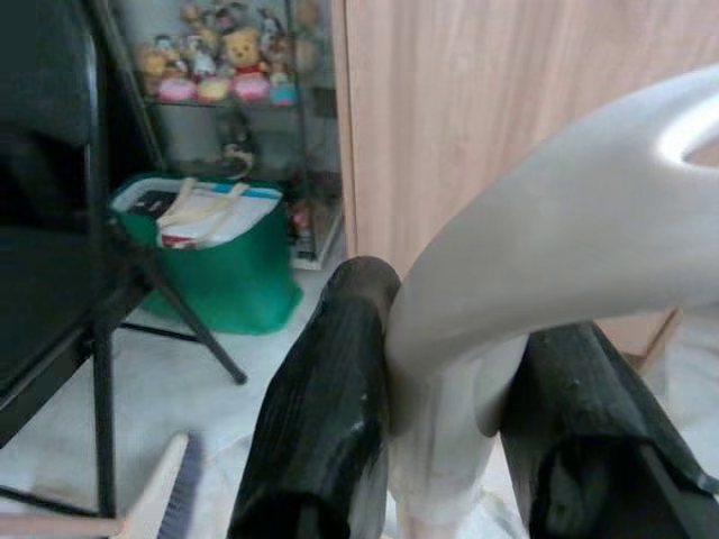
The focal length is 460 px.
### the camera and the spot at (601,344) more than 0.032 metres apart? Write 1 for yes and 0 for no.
1

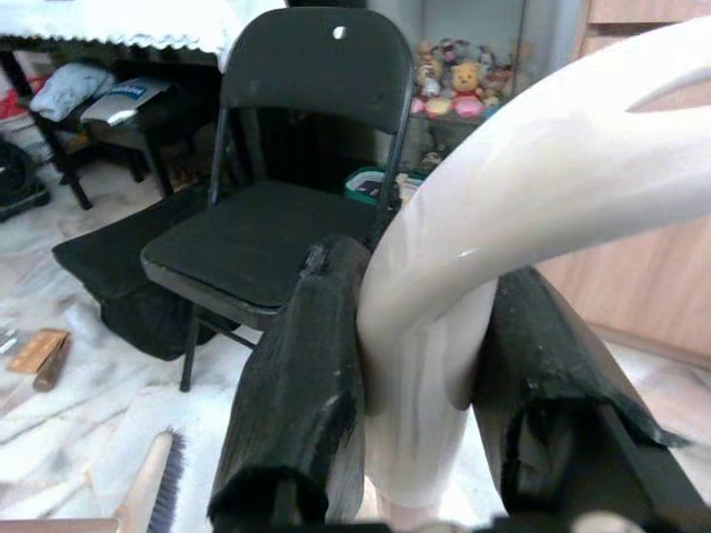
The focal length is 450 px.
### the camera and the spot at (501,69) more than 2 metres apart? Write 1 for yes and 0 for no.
0

